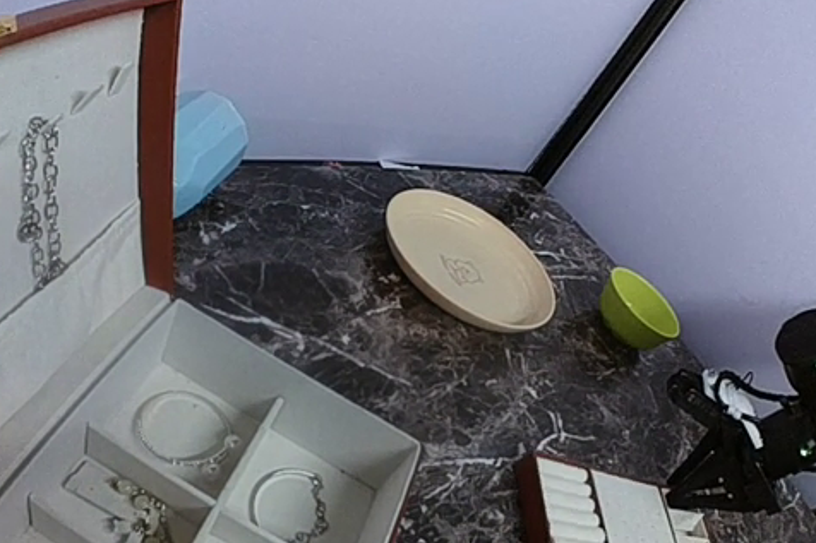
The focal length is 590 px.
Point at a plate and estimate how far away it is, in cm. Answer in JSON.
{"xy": [465, 259], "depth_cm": 61.7}
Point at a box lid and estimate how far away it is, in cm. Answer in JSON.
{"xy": [88, 62], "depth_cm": 19.9}
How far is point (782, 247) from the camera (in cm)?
71.6
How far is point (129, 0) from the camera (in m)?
0.192
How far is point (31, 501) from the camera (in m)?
0.231
